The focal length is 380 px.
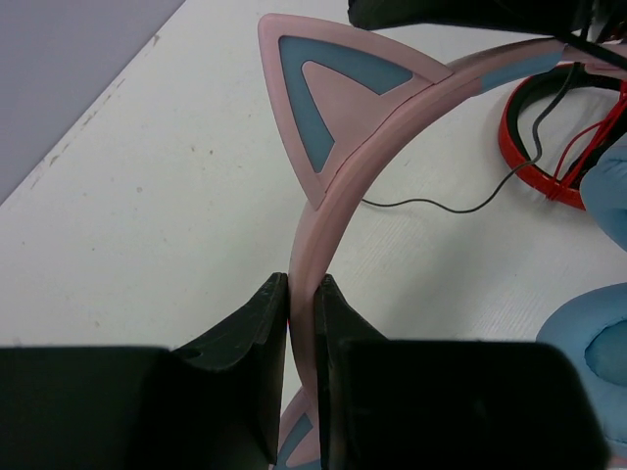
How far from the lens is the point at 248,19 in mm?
541

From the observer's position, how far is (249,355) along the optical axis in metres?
0.07

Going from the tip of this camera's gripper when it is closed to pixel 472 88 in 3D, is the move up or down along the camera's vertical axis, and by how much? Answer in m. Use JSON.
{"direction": "up", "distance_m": 0.061}

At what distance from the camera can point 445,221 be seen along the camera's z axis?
0.44 meters

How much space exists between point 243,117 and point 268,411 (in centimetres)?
46.8

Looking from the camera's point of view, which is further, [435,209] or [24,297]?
[24,297]

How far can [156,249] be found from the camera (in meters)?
0.48

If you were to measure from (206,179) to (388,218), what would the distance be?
23.7 centimetres

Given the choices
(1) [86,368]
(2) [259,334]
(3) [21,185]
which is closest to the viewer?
(1) [86,368]

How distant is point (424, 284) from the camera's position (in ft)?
1.39

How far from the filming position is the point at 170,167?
1.655 ft

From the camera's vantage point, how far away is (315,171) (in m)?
0.11

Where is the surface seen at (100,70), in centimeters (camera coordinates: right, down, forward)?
(-30.1, -23.8, 52.8)

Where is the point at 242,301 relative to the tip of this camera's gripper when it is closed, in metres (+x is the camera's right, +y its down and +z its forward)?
(-0.081, 0.055, 0.300)

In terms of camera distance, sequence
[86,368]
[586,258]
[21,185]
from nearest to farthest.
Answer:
[86,368] < [586,258] < [21,185]

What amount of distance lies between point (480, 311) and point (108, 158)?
0.51 metres

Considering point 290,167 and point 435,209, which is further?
point 290,167

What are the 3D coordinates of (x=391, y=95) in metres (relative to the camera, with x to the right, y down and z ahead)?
(0.021, -0.040, 0.106)

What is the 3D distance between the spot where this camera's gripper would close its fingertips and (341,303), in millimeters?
42

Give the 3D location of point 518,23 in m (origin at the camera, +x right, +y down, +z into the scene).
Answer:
(0.065, -0.069, 0.121)

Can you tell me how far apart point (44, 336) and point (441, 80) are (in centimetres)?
55.3

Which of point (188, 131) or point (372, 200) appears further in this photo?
point (188, 131)

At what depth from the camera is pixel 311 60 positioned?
0.10 metres

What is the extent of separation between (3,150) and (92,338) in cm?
27.2

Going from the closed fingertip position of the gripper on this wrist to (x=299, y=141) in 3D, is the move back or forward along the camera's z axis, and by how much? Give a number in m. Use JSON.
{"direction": "back", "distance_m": 0.039}

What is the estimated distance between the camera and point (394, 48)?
0.336 feet

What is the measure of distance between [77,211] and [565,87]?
24.70 inches
